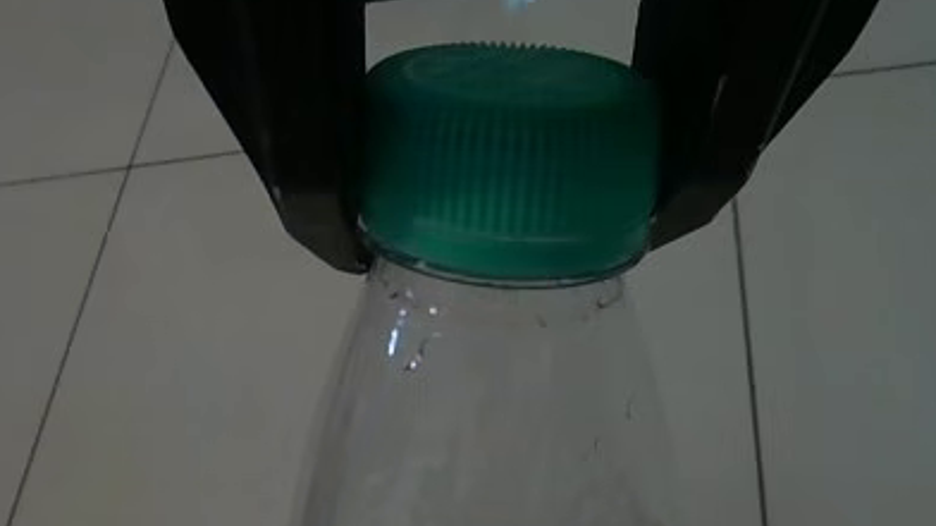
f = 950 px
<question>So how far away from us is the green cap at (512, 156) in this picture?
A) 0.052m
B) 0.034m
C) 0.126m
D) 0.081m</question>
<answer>D</answer>
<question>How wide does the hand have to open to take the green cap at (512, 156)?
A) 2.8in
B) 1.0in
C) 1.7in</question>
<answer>B</answer>
